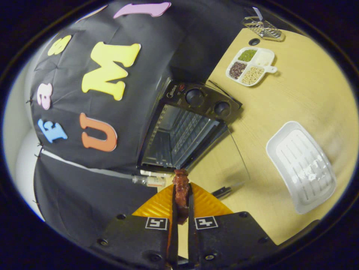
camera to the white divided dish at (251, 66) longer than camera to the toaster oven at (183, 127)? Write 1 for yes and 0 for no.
0
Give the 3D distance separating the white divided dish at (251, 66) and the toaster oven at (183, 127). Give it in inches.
Around 13.8 in, point to point.
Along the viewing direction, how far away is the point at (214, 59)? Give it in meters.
Its depth is about 0.467 m.
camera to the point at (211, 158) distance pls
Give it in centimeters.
Roughly 35.0 cm from the viewpoint.
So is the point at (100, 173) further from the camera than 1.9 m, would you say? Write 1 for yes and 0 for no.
0
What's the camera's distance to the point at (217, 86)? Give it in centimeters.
Roughly 40.1 cm from the viewpoint.
